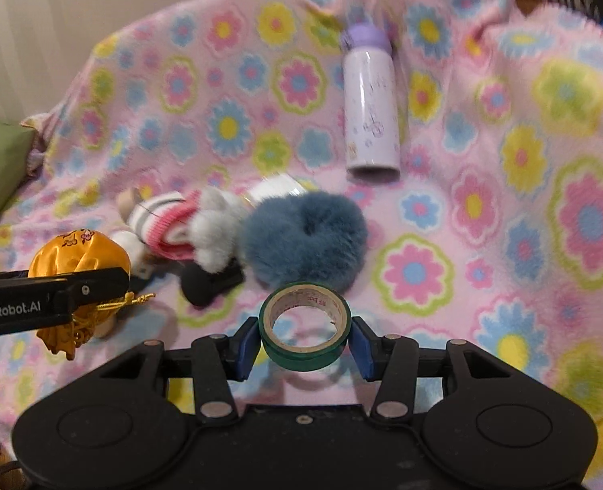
Question: From the camera's point of view, is the surface at (356, 466) more than 60 millimeters away?
Answer: No.

Question: From the camera's point of view, is the surface at (322, 441) more than 27 millimeters away?
Answer: Yes.

Question: From the camera's point of view, is the surface at (108, 255) more than 90 millimeters away?
Answer: Yes.

Question: From the camera's point of view, is the surface at (252, 351) more than 300 millimeters away?
Answer: No.

Question: From the camera's point of view, is the surface at (293, 323) more than 400 millimeters away?
Answer: No.

Question: From the camera's point of view, is the surface at (324, 82) more than 700 millimeters away?
Answer: No.

